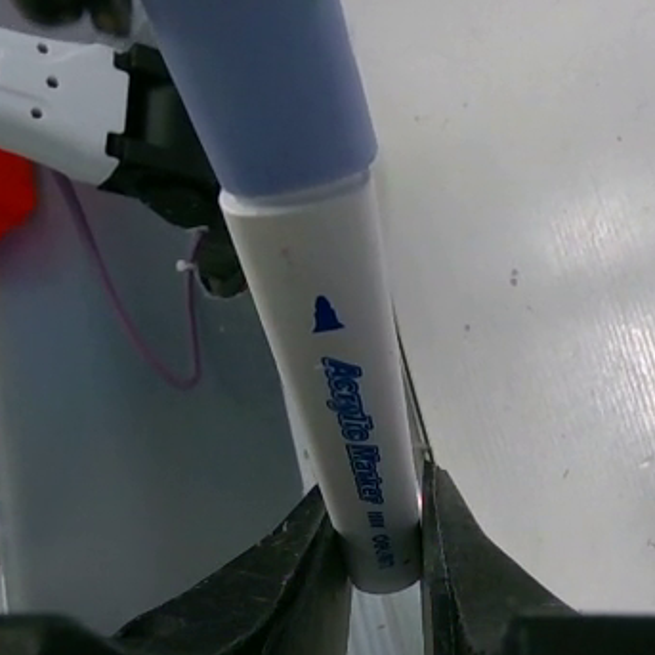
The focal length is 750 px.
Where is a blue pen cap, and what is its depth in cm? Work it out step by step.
Pixel: (243, 10)
Endpoints: (172, 75), (345, 30)
Size in the image = √((345 - 172)² + (75 - 30)²) = 179 px
Actual size ≈ 1.8 cm
Distance from the camera = focal length × actual size / size in the image = 750 × 1.8 / 179 = 7.5 cm
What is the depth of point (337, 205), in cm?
8.5
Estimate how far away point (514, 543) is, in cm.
41.3
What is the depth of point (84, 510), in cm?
66.0
